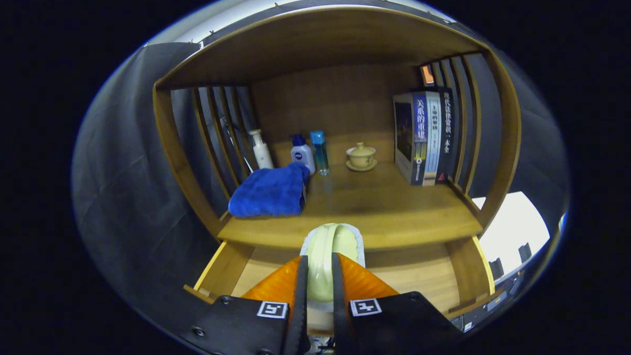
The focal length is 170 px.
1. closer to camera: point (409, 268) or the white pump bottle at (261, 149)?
point (409, 268)
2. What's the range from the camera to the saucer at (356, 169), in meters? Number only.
0.484
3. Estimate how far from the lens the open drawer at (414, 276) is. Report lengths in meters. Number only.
0.235
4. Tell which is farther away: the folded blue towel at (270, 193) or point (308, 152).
point (308, 152)
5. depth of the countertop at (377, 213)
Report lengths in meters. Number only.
0.305
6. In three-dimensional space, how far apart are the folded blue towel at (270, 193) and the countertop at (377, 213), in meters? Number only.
0.221
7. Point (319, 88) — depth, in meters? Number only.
0.444
